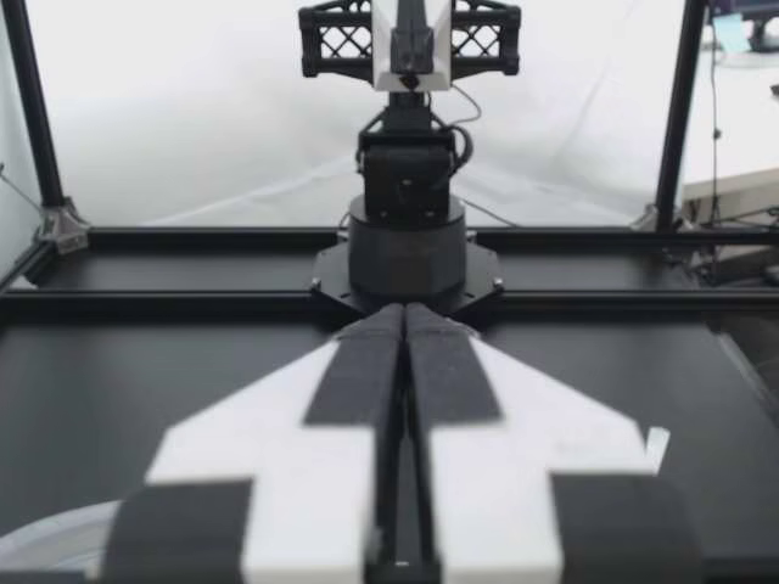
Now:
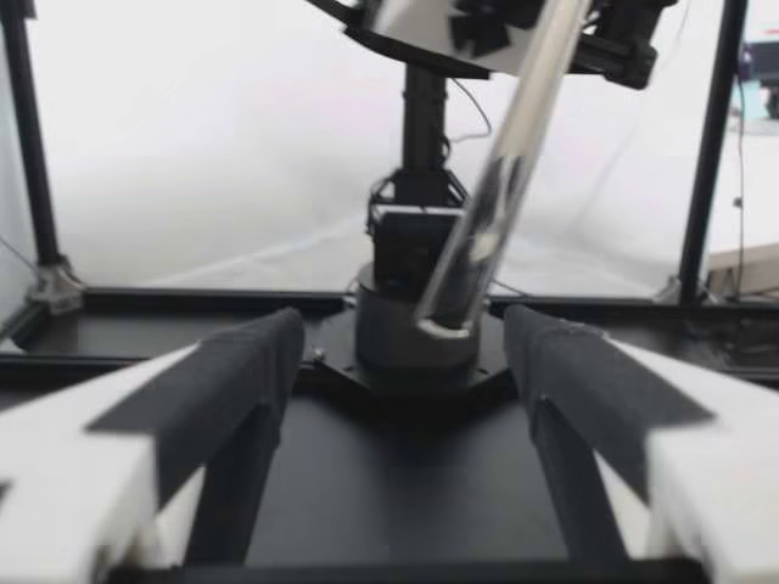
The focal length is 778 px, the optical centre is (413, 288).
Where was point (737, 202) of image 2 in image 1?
[715, 134]
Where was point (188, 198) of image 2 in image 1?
[184, 140]
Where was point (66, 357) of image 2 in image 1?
[78, 291]
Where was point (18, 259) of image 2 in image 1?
[26, 202]
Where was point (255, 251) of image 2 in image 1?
[250, 190]
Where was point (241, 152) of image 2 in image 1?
[234, 94]
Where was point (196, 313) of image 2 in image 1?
[197, 249]
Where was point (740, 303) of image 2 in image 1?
[714, 229]
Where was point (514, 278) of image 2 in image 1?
[501, 209]
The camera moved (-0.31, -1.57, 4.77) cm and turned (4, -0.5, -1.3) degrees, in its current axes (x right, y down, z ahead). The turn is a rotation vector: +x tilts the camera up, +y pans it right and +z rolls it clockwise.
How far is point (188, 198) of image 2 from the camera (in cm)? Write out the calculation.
Match in image 1: (184, 140)
Lens distortion: small
With the camera's turn undone = (184, 140) rotated by (-4, 0.5, 1.3) degrees = (197, 191)
Disparity in x = 197 − 188 = 9 px, too small to triangulate
Depth by eye ≈ 94.6 cm
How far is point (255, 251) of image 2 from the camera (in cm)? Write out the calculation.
Match in image 1: (250, 190)
Lens distortion: small
With the camera's turn undone = (250, 190) rotated by (-4, 0.5, 1.3) degrees = (260, 241)
Disparity in y = 241 − 251 = -10 px
Pixels from centre = 241 − 288 = -47 px
Depth = (focal length × move down − pixels from centre × move ahead) / disparity = (778 × (-1.57) − (-47) × 4.77) / (-10) = (-1221.46 − (-224.19)) / (-10) = -997.27 / (-10) = 99.7 cm
